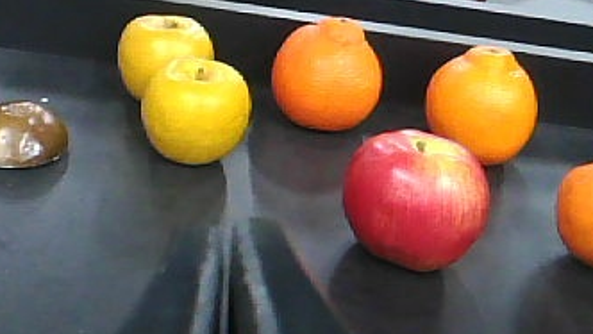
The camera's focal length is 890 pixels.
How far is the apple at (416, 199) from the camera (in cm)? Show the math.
True size: about 9.3 cm
Endpoints: (346, 178), (486, 221)
Apparent size = sqrt((486 - 346)^2 + (221 - 178)^2) = 146 px
Depth = focal length * true size / apparent size = 890 * 9.3 / 146 = 56.7 cm
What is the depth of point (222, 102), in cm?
66.1
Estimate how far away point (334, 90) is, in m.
0.738
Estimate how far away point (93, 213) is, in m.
0.595
